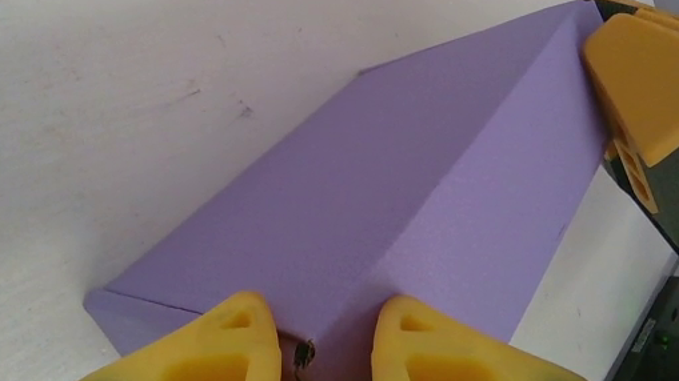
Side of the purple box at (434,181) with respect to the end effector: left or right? right
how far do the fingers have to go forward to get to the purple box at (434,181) 0.02 m
